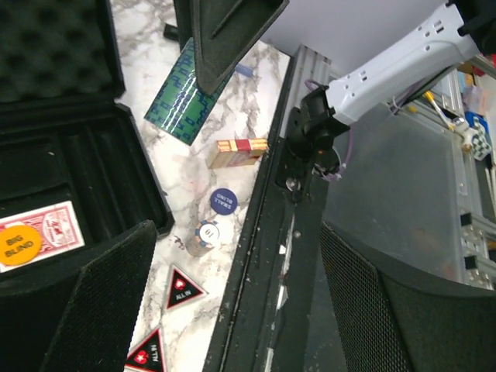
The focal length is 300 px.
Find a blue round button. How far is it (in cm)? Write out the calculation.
Location: (222, 199)
Opposite edges: (214, 192), (233, 211)
Apparent size = √((233 - 214)² + (211 - 192)²) = 27 px
Actual size ≈ 4.6 cm
Distance from the camera = focal length · actual size / apparent size = 300 · 4.6 / 27 = 51.1 cm
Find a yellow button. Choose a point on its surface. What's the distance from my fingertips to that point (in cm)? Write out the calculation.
Where the fingertips would meet: pixel (236, 228), depth ≈ 14.9 cm
Yellow button: pixel (19, 240), depth ≈ 36.4 cm
Forward = object depth - fingertip depth = 36.4 - 14.9 = 21.5 cm
Right of the fingertips ≈ -27.3 cm
Down from the fingertips ≈ 4.3 cm
Total distance = √(forward² + right² + down²) = √(21.5² + (-27.3)² + 4.3²) = 35.0 cm
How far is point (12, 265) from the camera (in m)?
0.353
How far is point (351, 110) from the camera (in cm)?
47.0
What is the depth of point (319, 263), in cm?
54.6
